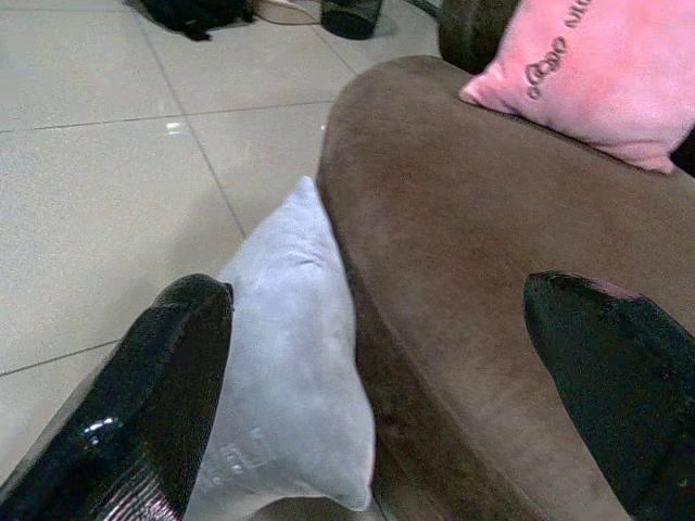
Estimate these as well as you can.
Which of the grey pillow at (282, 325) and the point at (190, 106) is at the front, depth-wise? The grey pillow at (282, 325) is nearer.
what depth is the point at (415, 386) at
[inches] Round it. About 14 in from the camera.
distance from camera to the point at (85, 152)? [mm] Approximately 891 mm.
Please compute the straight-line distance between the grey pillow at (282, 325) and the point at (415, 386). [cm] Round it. Straight line: 12 cm.
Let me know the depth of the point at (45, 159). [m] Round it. Its depth is about 0.86 m.
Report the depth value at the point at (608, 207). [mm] Its depth is about 429 mm.
